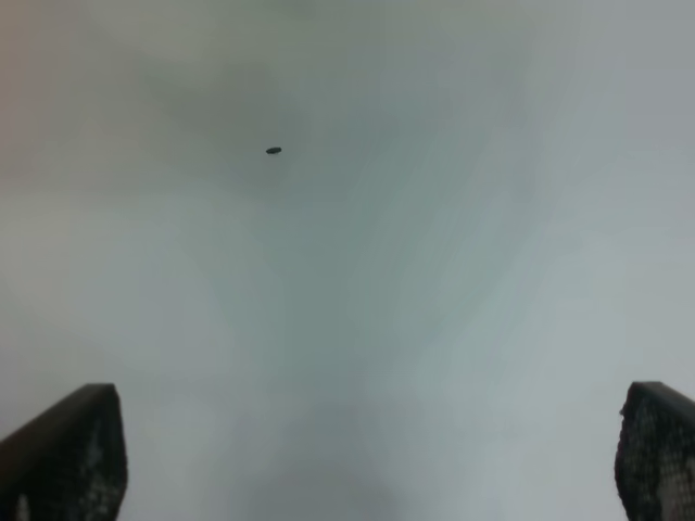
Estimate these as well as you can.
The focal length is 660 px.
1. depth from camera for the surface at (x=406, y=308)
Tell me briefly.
Somewhere near 353mm.
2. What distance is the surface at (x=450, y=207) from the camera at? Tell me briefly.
Roughly 344mm from the viewpoint.
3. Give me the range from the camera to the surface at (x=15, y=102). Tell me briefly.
Its depth is about 339mm.
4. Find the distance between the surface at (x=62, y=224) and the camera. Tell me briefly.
348mm from the camera.
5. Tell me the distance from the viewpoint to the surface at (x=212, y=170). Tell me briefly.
Close to 343mm.
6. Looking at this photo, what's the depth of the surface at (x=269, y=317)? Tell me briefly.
Approximately 354mm.
